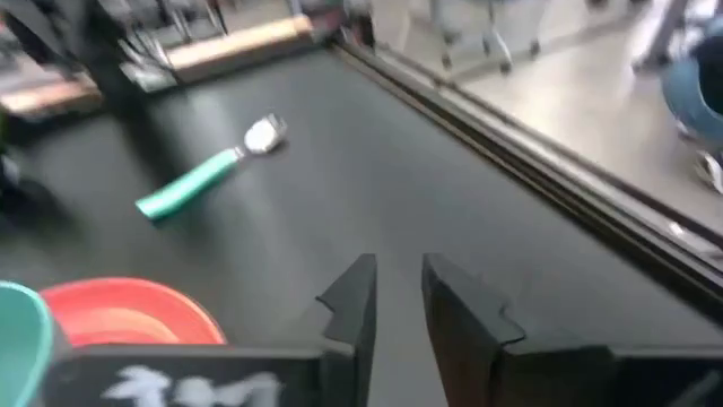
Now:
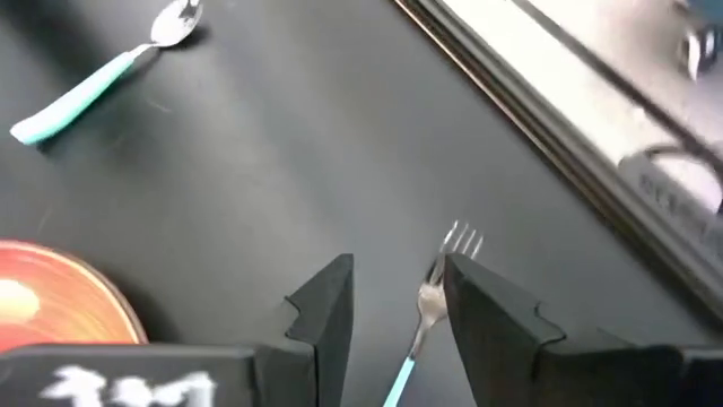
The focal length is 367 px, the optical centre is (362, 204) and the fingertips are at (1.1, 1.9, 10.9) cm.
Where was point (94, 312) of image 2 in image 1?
[189, 330]
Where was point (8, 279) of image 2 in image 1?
[125, 308]
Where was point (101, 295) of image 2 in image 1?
[197, 316]
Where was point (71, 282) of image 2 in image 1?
[175, 307]
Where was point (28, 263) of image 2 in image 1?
[144, 294]
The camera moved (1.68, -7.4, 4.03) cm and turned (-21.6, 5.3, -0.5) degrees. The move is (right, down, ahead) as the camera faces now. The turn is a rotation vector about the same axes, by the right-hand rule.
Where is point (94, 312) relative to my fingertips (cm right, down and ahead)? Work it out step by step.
In image 1: (189, 330)
Lens distortion: small
With the camera's turn undone = (189, 330) rotated by (21.6, -5.3, 0.5) degrees = (156, 188)
Parallax in y = 188 - 312 = -124 px
Pixels from centre = 188 - 204 = -16 px
Depth = (focal length * move down - pixels from centre * move ahead) / parallax = (367 * (-7.4) - (-16) * 4.03) / (-124) = (-2715.8 - (-64.48)) / (-124) = -2651.32 / (-124) = 21.4 cm
Right of the camera: about -15.8 cm
Down from the camera: about 6.4 cm
Offset = (right, down, depth) - fingertips = (-15.8, 6.4, 21.4) - (1.1, 1.9, 10.9) = (-16.9, 4.5, 10.5) cm
Is that point where the fingertips would close? no
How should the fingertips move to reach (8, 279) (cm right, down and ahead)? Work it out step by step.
In image 1: (125, 308)
Lens distortion: small
With the camera's turn undone = (125, 308) rotated by (21.6, -5.3, 0.5) degrees = (83, 167)
Parallax in y = 167 - 279 = -112 px
Pixels from centre = 167 - 204 = -37 px
Depth = (focal length * move down - pixels from centre * move ahead) / parallax = (367 * (-7.4) - (-37) * 4.03) / (-112) = (-2715.8 - (-149.11)) / (-112) = -2566.69 / (-112) = 22.9 cm
Right of the camera: about -22.4 cm
Down from the camera: about 4.7 cm
Offset = (right, down, depth) - fingertips = (-22.4, 4.7, 22.9) - (1.1, 1.9, 10.9) = (-23.5, 2.8, 12.0) cm
Is that point where the fingertips would close? no
